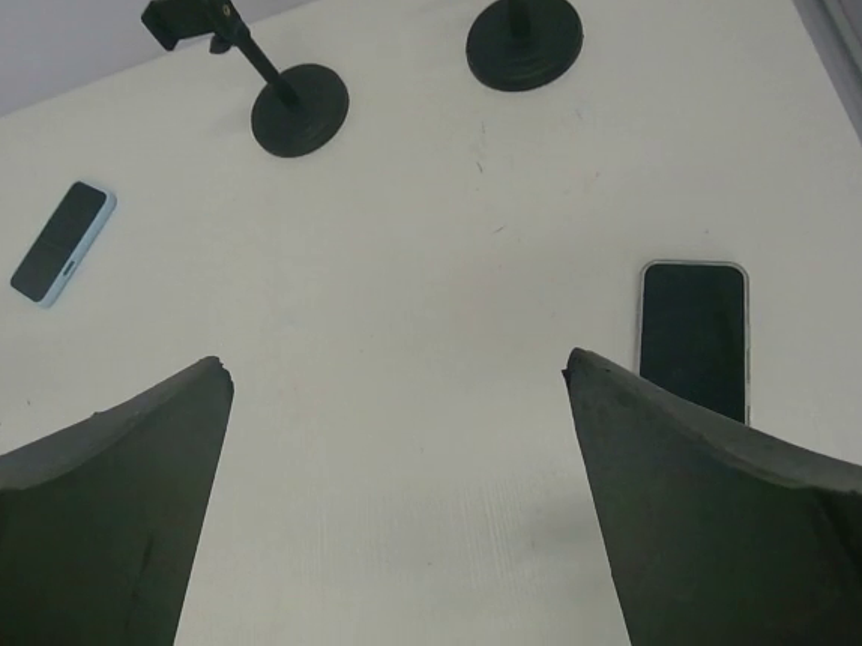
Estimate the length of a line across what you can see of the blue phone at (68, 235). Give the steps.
Actual size ≈ 14.8 cm
Edge pixels: (27, 298), (99, 188)
Size in pixels = √((99 - 27)² + (298 - 188)²) = 131 px
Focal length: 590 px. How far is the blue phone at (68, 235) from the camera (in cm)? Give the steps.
Depth = focal length · actual size / size in pixels = 590 · 14.8 / 131 = 66.7 cm
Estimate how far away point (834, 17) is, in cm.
50.1
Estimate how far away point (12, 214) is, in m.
0.74
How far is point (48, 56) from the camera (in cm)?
73.0
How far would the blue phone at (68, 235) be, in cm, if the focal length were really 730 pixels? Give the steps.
Depth = focal length · actual size / size in pixels = 730 · 14.8 / 131 = 82.5 cm
